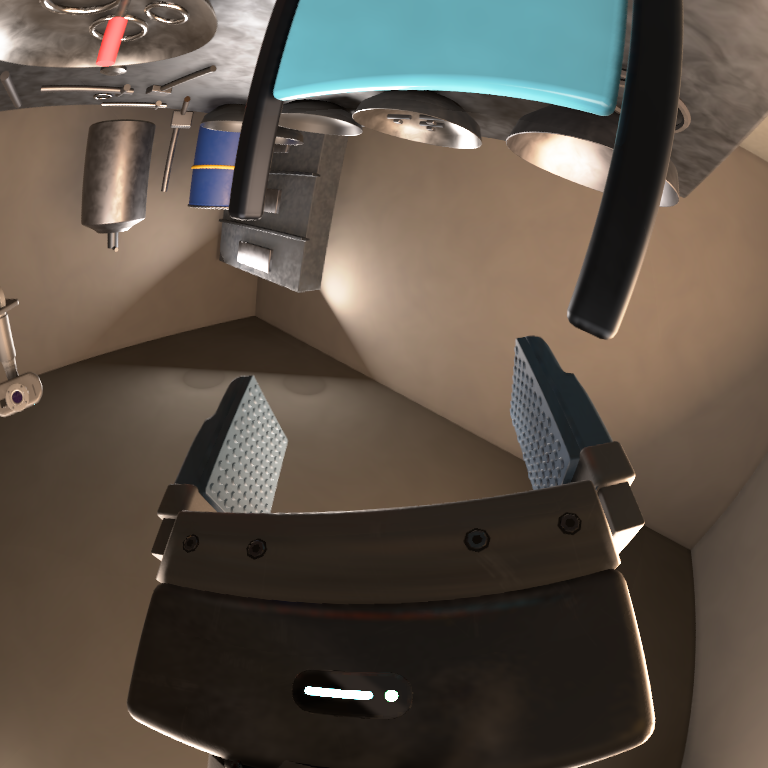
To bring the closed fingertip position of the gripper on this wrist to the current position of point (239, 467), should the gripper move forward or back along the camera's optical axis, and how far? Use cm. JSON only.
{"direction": "back", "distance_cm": 2.5}

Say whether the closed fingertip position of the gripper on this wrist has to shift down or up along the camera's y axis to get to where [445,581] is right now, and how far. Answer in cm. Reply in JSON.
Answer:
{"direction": "down", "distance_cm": 2.9}

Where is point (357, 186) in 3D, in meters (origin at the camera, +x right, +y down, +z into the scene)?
(-0.211, -1.574, 2.501)

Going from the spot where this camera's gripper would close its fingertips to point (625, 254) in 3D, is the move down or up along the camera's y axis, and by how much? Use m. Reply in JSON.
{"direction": "up", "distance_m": 0.021}

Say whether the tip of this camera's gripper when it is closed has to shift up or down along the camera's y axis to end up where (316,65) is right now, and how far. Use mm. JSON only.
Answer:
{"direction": "up", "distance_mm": 72}

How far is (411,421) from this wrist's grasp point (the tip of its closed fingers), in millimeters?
2442

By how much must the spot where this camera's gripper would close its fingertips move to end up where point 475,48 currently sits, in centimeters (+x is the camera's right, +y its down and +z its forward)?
(1.3, -5.7, -9.5)

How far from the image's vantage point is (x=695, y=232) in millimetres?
1302

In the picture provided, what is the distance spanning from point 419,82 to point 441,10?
16 millimetres

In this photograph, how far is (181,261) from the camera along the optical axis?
2692mm

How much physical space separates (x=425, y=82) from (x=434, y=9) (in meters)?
0.017

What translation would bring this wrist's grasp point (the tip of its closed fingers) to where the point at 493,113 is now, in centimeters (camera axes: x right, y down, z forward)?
(31.5, -78.5, 64.1)

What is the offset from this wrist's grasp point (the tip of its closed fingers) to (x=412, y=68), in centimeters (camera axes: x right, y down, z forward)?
(0.4, -5.8, -8.8)

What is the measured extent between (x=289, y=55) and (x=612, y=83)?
0.069 meters

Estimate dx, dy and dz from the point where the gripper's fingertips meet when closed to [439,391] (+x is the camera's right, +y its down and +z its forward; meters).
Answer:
(0.419, 0.053, 2.514)

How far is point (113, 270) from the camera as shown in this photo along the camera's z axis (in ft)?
7.144

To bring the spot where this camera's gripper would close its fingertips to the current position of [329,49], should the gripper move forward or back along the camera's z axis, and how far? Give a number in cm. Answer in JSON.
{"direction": "back", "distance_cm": 8.2}

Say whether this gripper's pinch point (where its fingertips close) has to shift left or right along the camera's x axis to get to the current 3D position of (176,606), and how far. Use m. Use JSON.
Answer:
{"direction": "left", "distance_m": 0.043}

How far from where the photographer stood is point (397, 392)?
113.35 inches

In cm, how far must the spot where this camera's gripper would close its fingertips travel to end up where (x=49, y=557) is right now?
185.9
